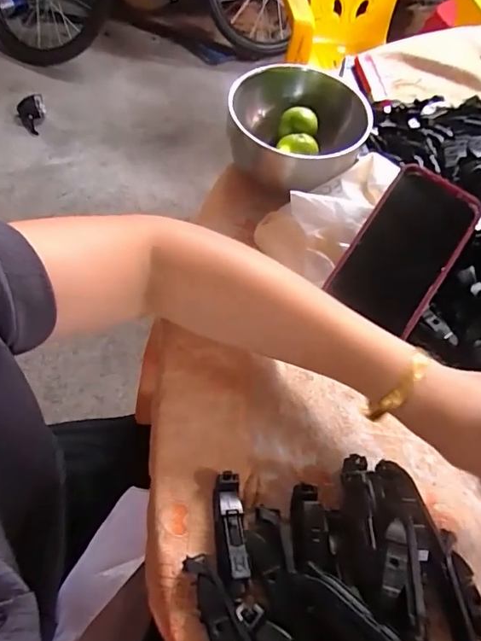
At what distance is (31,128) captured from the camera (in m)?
1.43

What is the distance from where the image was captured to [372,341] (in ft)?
1.02

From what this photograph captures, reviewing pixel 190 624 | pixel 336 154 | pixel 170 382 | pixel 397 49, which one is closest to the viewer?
pixel 190 624

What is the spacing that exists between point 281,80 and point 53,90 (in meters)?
1.31

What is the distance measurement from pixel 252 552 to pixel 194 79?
168.8cm

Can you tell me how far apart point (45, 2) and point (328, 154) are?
5.041 ft

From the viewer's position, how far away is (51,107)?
4.793 feet

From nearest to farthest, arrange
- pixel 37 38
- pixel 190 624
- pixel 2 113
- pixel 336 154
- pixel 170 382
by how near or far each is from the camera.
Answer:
pixel 190 624 → pixel 170 382 → pixel 336 154 → pixel 2 113 → pixel 37 38

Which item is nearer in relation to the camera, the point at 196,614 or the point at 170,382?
the point at 196,614

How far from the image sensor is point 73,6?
1.55 metres

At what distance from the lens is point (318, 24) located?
4.248 ft

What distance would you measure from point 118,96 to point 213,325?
1491mm

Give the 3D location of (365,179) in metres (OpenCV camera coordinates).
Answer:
(0.110, -0.125, 0.430)

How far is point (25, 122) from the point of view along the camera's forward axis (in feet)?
4.66

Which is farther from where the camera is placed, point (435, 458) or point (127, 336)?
point (127, 336)

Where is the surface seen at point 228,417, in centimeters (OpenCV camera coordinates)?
(-0.9, 7.2, 35.7)

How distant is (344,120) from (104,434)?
1.456 ft

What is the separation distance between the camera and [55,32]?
1.55 meters

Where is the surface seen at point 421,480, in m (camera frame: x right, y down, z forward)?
(0.129, 0.115, 0.352)

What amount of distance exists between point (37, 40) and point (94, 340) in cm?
109.7

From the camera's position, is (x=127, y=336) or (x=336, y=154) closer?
(x=336, y=154)

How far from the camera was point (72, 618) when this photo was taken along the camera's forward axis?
1.322ft

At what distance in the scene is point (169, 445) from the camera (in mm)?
338
